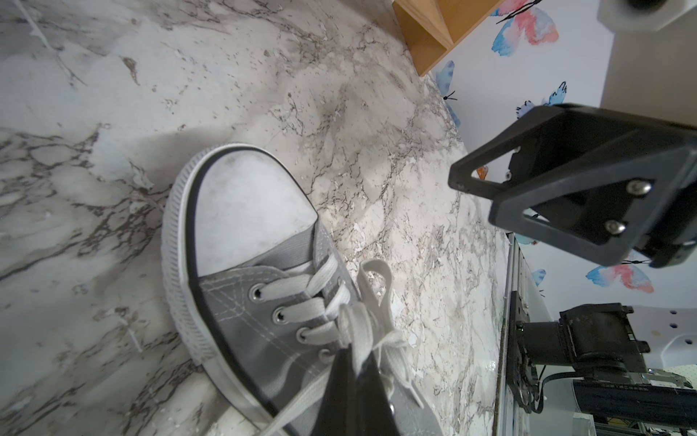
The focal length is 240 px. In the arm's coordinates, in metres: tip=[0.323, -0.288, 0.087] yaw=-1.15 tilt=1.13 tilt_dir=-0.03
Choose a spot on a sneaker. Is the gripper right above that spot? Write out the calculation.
Sneaker: at (262, 291)
Spot straight below the gripper: (293, 360)
Offset right in the image ≈ -0.026 m
Offset up in the image ≈ 0.027 m
Image right, in the arm's axes = (cos(yaw), sin(yaw)) = (cos(-1.15), sin(-1.15)) = (0.408, -0.913)
Image up, in the arm's axes = (-sin(yaw), cos(yaw)) = (0.913, 0.408)
Move = offset right × image right + offset up × image up = -0.026 × (0.408, -0.913) + 0.027 × (0.913, 0.408) = (0.014, 0.035) m
Goal = tip + move = (0.323, -0.288) + (0.014, 0.035) = (0.337, -0.253) m
Length of the move = √(0.014² + 0.035²) = 0.038 m
Lined up (within 0.02 m)? 0.038 ≥ 0.02, so no
